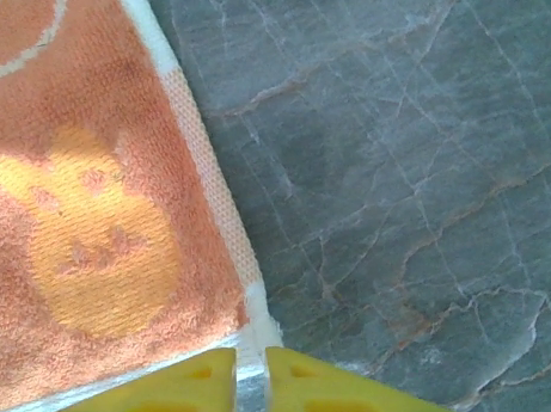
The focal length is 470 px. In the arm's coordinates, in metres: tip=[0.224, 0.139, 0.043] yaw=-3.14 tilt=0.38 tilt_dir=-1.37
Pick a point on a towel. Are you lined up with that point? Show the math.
Towel: at (59, 251)
Going straight down, the gripper lands at: (261, 319)
Error right in the picture ≈ -0.054 m
Error up in the picture ≈ 0.017 m
Picture right, in the arm's axes = (cos(yaw), sin(yaw)) = (cos(-3.14), sin(-3.14)) = (-1.000, -0.002)
Picture up, in the arm's axes = (-sin(yaw), cos(yaw)) = (0.002, -1.000)
Move = error right × picture right + error up × picture up = -0.054 × (-1.000, -0.002) + 0.017 × (0.002, -1.000) = (0.054, -0.017) m
Target = tip + move = (0.224, 0.139) + (0.054, -0.017) = (0.278, 0.122) m
Distance to move = √(0.054² + (-0.017)²) = 0.057 m
Lined up (within 0.02 m)? 0.057 ≥ 0.02, so no
